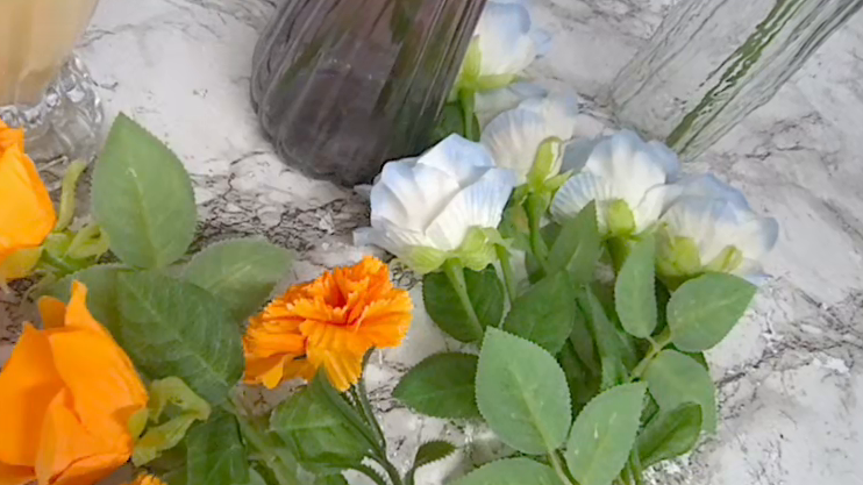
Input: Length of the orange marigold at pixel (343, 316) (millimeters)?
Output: 62 millimetres
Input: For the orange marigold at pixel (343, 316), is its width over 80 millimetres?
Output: no
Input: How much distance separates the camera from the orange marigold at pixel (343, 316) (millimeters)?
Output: 292 millimetres
